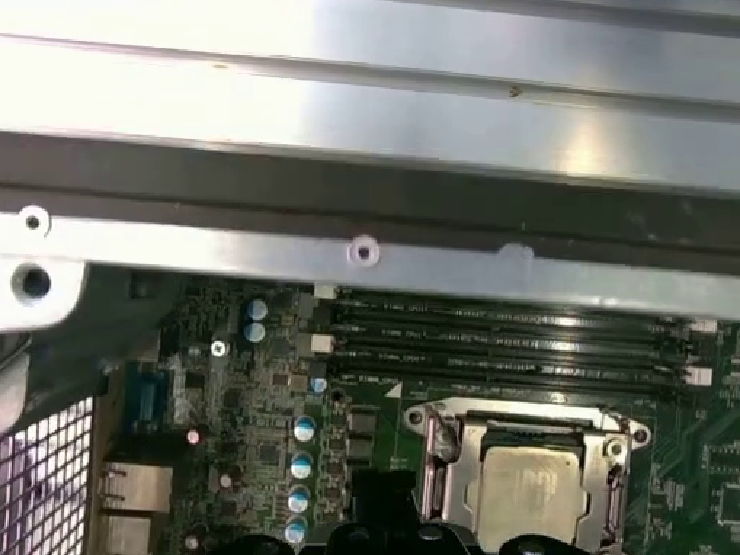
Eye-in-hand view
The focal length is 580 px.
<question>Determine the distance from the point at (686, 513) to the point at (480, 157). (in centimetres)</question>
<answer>17.5 centimetres</answer>
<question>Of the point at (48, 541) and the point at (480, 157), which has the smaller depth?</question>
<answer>The point at (48, 541)</answer>
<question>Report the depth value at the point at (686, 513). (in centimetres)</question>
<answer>24.5 centimetres</answer>
